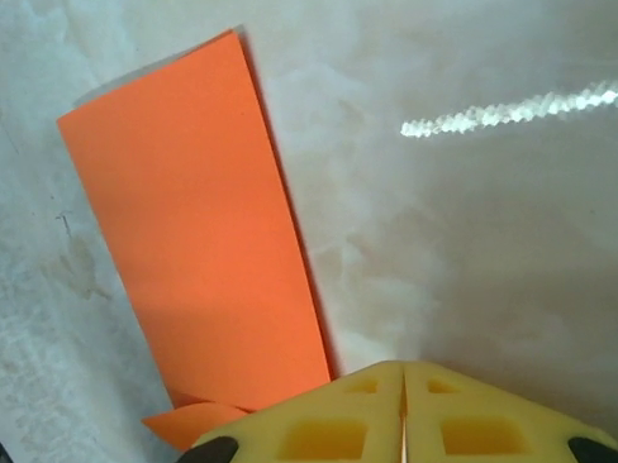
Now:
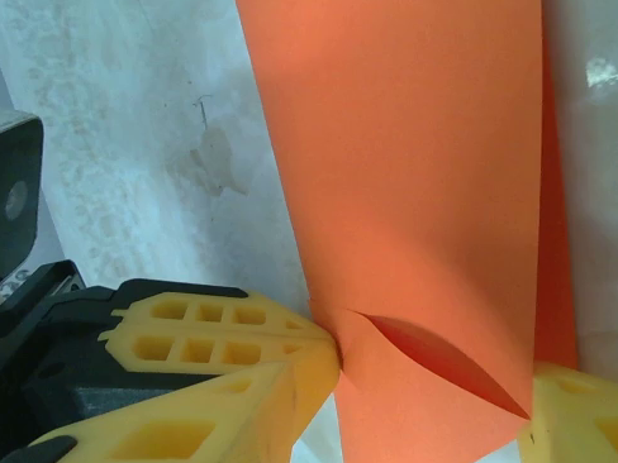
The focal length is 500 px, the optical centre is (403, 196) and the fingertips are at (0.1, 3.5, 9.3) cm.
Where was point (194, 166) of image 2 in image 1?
[64, 270]
